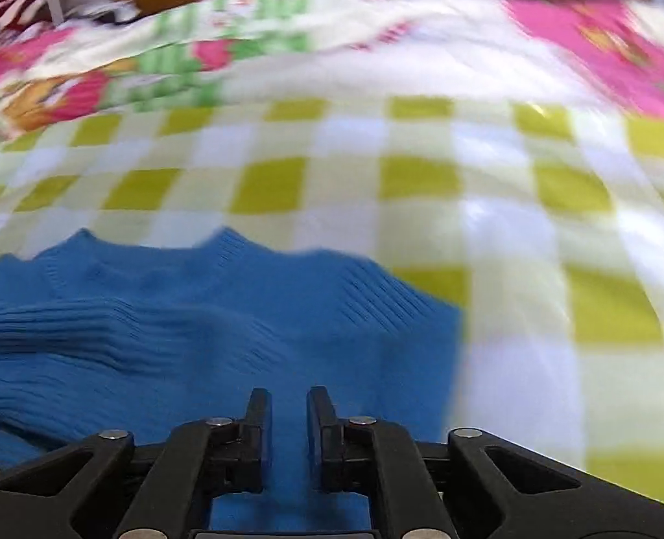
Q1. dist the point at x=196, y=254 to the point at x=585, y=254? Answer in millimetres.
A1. roughly 243 millimetres

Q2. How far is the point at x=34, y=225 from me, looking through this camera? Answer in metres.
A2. roughly 0.360 metres

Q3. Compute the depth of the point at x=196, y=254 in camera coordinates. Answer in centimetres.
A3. roughly 30.2 centimetres

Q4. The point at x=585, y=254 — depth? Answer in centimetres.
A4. roughly 26.4 centimetres

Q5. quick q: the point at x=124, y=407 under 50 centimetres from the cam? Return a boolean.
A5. true

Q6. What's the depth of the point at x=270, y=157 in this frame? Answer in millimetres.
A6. roughly 382 millimetres

